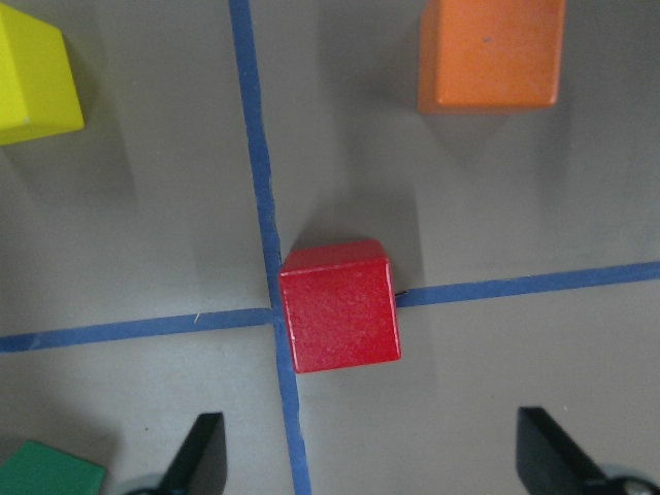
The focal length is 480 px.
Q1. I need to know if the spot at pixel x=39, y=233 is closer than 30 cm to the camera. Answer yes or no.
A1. yes

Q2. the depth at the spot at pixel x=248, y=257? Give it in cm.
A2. 25 cm, roughly.

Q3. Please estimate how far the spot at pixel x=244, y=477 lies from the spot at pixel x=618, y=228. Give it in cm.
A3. About 25 cm, straight-line.

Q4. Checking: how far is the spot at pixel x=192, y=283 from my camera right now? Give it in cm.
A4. Somewhere near 26 cm.

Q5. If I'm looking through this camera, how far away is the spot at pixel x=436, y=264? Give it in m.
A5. About 0.25 m.

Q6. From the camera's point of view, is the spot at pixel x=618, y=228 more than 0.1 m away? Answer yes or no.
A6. yes

